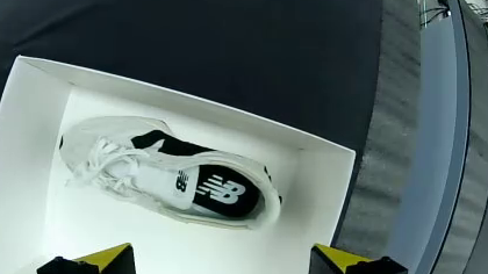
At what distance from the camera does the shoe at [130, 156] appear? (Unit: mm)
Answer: 256 mm
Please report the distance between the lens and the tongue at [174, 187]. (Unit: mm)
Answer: 258 mm
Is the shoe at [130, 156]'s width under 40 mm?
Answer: nope
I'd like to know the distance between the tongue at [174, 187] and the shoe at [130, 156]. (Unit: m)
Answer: 0.060 m
